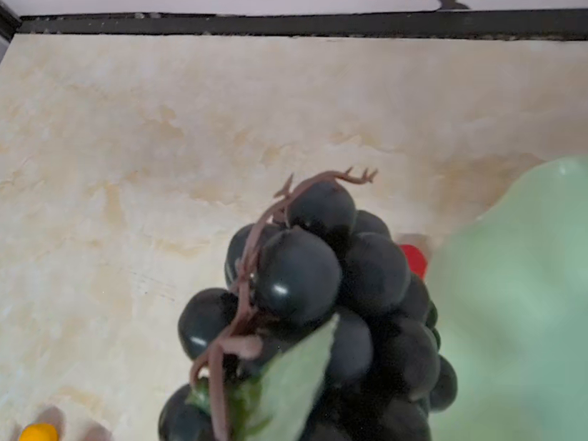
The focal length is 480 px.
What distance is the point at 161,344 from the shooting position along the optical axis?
1.338 ft

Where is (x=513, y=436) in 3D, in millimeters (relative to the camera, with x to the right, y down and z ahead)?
(118, 110, 299)

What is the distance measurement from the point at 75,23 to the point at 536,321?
24.22 inches

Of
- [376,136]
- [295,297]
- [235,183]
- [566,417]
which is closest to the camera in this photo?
[295,297]

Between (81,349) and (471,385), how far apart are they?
32.5 cm

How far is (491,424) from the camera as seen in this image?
29.6 cm

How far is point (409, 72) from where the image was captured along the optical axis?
0.406 m

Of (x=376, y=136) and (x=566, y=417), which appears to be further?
(x=376, y=136)

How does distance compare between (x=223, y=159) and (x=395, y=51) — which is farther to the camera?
(x=223, y=159)

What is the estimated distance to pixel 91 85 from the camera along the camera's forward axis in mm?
542

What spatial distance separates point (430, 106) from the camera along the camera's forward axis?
0.390 m

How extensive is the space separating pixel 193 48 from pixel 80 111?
159 millimetres

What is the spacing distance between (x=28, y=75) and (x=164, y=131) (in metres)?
0.269

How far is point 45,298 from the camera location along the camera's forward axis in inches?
18.32

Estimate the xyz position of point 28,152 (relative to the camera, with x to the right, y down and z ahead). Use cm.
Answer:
(-32.8, -7.8, 54.6)

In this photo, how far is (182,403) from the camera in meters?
0.104

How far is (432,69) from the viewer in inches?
15.70

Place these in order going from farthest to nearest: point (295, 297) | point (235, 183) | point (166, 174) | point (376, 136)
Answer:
point (166, 174), point (235, 183), point (376, 136), point (295, 297)

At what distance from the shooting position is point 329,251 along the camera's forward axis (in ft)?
0.357

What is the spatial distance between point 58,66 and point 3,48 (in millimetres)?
203

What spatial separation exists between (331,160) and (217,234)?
11.5 centimetres

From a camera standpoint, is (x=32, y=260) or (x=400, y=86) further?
(x=32, y=260)

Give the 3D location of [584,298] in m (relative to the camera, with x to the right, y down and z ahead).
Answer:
(0.171, 0.041, 0.324)
